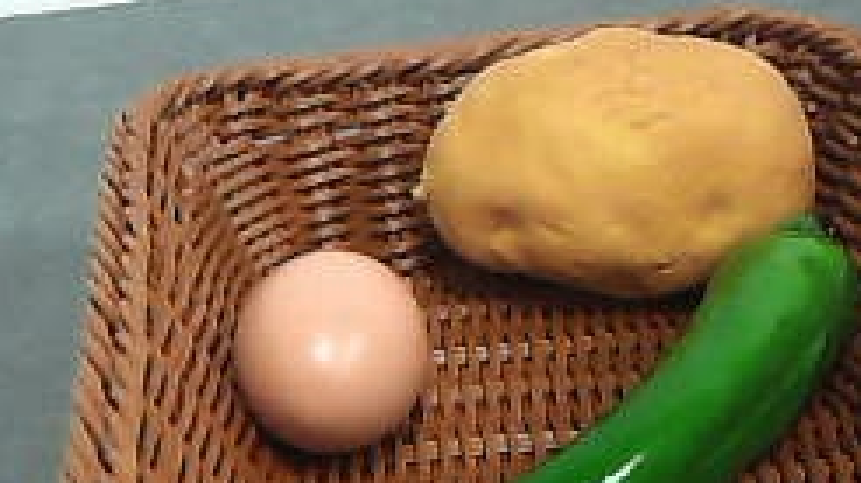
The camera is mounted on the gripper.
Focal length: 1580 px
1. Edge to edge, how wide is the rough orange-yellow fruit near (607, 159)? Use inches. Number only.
3.5
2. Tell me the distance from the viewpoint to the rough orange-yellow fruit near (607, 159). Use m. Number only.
0.368
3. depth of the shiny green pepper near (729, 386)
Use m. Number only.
0.326
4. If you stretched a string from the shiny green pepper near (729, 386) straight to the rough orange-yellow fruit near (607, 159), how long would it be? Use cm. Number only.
7.1
